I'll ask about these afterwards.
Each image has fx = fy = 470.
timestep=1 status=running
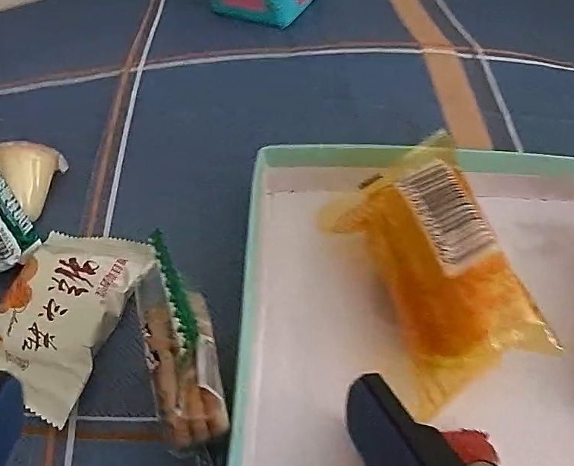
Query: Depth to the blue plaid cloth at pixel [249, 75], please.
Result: Seen from the camera, the blue plaid cloth at pixel [249, 75] lies at a depth of 290 mm.
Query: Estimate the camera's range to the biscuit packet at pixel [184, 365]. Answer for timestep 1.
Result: In camera coordinates, the biscuit packet at pixel [184, 365] has a depth of 139 mm.
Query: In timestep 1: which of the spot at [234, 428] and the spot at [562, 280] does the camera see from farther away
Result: When the spot at [234, 428] and the spot at [562, 280] are compared by camera distance, the farther is the spot at [562, 280].
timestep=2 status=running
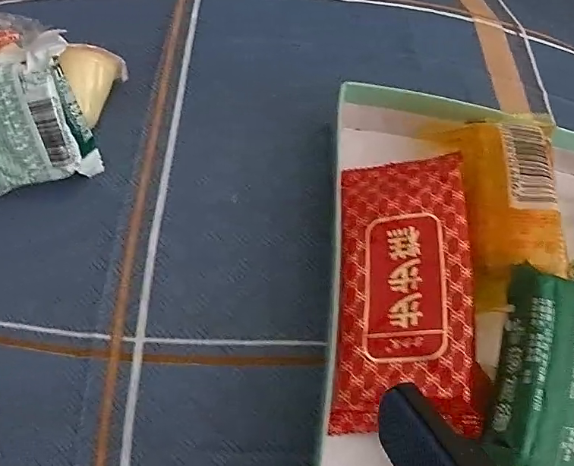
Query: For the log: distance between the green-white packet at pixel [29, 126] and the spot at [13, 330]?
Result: In the real scene, the green-white packet at pixel [29, 126] and the spot at [13, 330] are separated by 91 mm, point to point.
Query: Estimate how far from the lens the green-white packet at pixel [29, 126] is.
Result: Along the camera's viewing axis, the green-white packet at pixel [29, 126] is 177 mm out.
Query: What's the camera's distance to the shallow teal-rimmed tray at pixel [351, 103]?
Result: Along the camera's viewing axis, the shallow teal-rimmed tray at pixel [351, 103] is 225 mm out.
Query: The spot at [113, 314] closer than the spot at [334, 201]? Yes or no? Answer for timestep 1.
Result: yes
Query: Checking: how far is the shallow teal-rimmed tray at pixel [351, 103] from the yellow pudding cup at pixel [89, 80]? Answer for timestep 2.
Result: Between the shallow teal-rimmed tray at pixel [351, 103] and the yellow pudding cup at pixel [89, 80], the distance is 131 mm.
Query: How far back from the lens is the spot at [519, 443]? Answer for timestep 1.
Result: The camera sees the spot at [519, 443] at a depth of 169 mm.
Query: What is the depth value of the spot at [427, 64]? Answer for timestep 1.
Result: From where the picture was taken, the spot at [427, 64] is about 295 mm away.
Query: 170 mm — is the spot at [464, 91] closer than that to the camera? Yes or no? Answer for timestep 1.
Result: no
